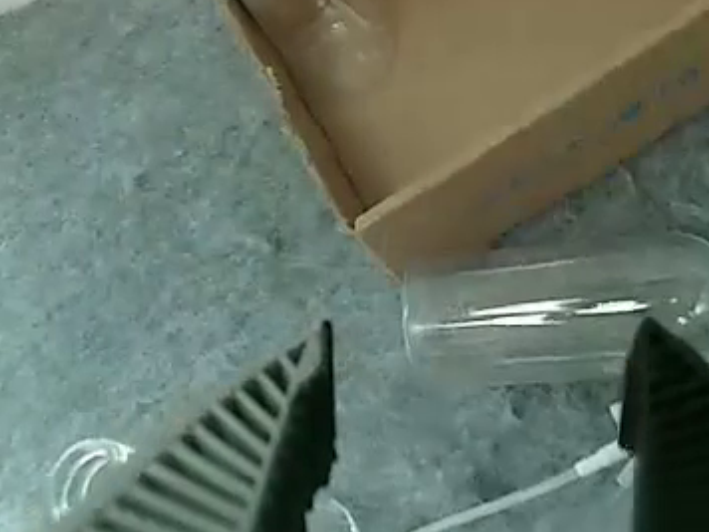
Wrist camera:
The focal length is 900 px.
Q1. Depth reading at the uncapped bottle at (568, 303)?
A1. 29.6cm.

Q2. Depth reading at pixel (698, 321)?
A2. 27.7cm.

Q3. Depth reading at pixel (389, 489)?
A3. 29.6cm.

